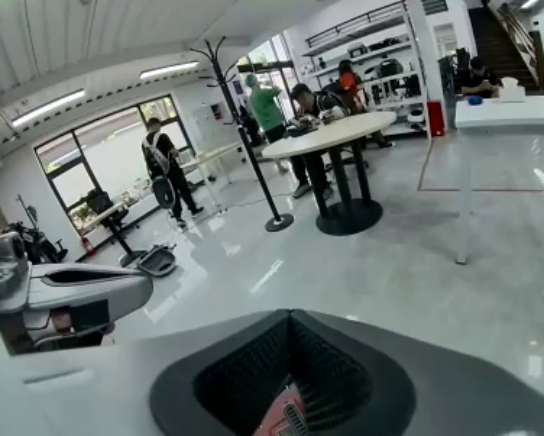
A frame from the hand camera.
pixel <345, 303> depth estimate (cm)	101
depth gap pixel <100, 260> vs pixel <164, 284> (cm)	158
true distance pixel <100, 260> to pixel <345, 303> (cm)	426
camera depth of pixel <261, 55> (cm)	540
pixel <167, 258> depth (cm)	218
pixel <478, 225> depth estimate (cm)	98
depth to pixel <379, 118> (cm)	116
